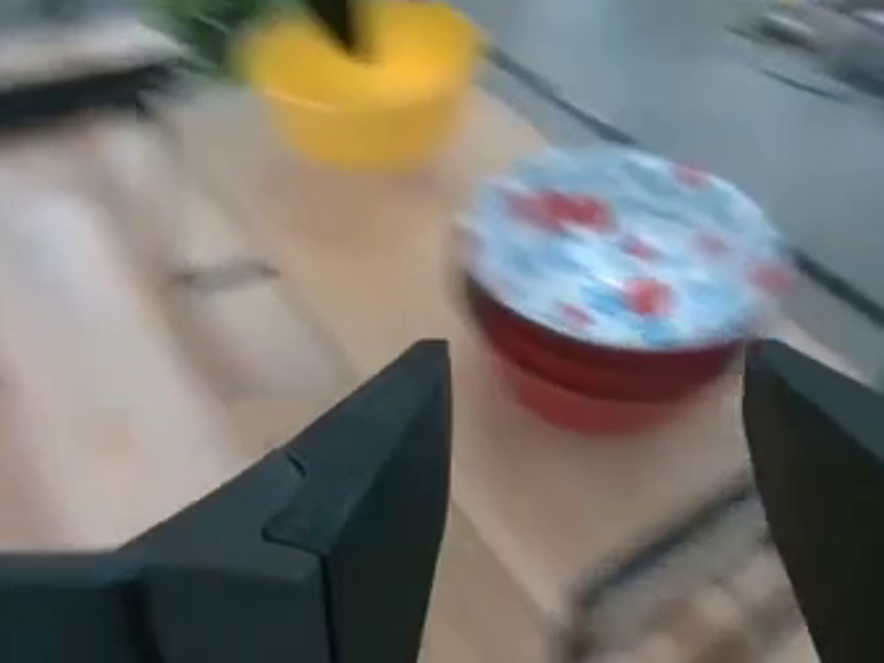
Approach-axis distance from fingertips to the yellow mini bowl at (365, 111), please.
29.6 centimetres
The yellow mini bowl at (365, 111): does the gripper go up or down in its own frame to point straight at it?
down
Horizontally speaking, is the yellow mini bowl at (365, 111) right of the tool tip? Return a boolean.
false
